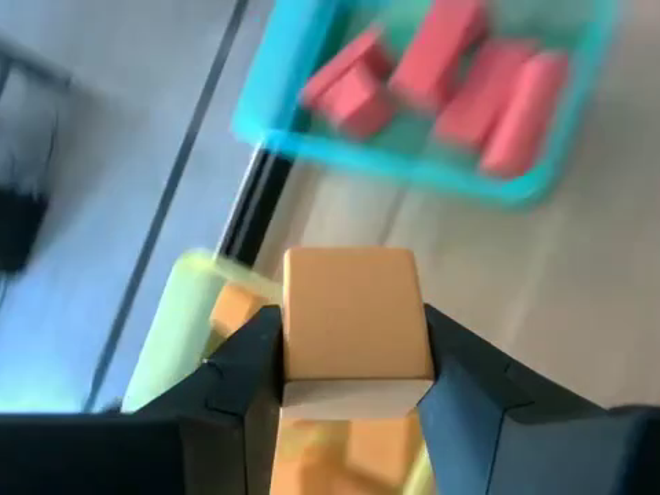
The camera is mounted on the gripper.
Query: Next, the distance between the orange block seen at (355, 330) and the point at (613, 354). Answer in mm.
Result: 175 mm
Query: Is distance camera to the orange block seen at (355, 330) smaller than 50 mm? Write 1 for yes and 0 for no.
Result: 0
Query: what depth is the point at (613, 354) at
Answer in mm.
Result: 207 mm
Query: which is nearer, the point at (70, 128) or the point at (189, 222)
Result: The point at (189, 222)
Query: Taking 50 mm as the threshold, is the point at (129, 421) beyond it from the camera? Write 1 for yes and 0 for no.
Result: 0
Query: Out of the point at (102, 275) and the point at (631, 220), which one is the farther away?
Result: The point at (102, 275)
